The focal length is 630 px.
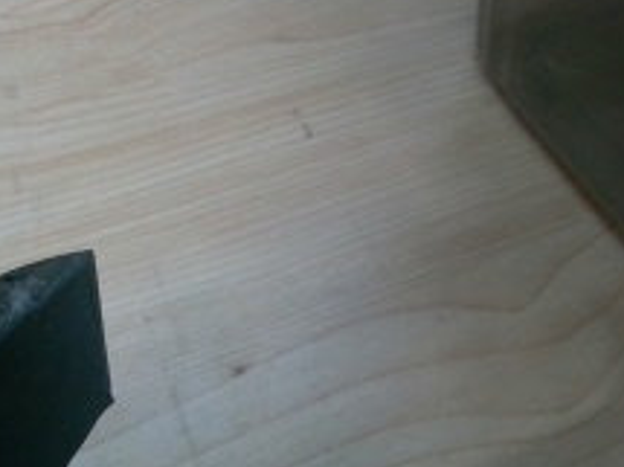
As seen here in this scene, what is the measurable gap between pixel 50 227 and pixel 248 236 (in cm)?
5.2

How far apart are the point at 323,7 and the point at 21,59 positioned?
0.096 m

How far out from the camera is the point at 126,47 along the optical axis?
0.202m

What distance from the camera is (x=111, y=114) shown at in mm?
188

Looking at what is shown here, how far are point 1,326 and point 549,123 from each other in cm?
14.9

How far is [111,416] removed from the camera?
139 mm

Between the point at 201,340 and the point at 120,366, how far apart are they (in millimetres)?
19

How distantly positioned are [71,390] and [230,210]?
9.3 centimetres

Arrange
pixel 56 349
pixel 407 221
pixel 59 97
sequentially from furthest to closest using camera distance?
pixel 59 97 → pixel 407 221 → pixel 56 349

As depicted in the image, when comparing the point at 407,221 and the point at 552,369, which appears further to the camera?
the point at 407,221

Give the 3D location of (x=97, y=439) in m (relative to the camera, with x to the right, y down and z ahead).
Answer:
(-0.046, 0.044, 0.136)

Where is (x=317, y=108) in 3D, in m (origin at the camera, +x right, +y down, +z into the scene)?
(0.002, -0.036, 0.183)

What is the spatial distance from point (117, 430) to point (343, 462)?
0.162 feet

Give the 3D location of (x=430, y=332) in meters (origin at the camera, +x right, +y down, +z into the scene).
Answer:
(0.028, 0.023, 0.144)

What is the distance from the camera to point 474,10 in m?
0.201

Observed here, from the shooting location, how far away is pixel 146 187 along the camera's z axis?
17.3 centimetres

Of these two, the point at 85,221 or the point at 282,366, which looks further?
the point at 85,221

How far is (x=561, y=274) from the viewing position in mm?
149

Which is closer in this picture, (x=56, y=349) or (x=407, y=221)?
(x=56, y=349)

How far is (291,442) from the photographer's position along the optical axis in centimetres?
13.3

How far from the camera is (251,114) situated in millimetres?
184

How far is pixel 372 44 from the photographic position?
7.70 inches

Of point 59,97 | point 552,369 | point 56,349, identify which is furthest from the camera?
point 59,97
